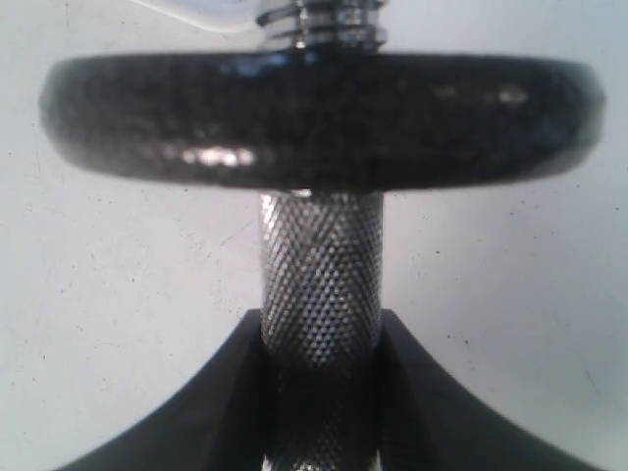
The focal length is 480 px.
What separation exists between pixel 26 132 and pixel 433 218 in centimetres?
20.3

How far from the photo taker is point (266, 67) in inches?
2.50

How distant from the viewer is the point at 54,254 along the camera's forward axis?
22.4cm

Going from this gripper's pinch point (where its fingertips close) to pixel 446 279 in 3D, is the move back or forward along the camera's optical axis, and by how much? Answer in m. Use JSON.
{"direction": "forward", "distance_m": 0.054}

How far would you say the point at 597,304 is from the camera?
0.160 m

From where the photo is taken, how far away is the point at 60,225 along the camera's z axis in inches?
8.91

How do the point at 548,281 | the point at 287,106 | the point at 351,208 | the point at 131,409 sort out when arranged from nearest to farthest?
the point at 287,106 < the point at 351,208 < the point at 548,281 < the point at 131,409

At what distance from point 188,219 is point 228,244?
2.2 cm

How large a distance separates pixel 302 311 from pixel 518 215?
0.368ft

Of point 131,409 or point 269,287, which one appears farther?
point 131,409

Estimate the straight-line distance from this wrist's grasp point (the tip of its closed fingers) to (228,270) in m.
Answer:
0.086

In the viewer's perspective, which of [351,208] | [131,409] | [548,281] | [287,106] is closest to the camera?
[287,106]

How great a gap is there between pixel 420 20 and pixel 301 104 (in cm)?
15.4

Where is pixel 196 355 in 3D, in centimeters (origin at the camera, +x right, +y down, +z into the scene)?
(-4.6, 5.7, 19.4)

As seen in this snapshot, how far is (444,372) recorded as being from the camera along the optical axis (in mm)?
86

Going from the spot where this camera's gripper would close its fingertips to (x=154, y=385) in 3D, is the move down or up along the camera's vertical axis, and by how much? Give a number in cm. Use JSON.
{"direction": "down", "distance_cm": 3.7}

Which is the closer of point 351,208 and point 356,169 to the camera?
point 356,169

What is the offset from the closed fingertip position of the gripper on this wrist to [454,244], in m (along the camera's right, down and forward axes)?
(0.050, -0.021, 0.056)

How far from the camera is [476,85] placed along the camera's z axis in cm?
6.5

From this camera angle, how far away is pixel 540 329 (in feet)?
0.535

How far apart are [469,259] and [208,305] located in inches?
4.06

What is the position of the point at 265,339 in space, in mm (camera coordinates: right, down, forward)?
(-9, 25, 97)

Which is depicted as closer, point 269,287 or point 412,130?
point 412,130

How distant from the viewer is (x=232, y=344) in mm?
96

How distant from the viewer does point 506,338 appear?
16.5cm

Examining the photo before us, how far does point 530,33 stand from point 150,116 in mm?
164

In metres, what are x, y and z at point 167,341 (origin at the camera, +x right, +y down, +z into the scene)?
(-0.059, 0.052, 0.199)
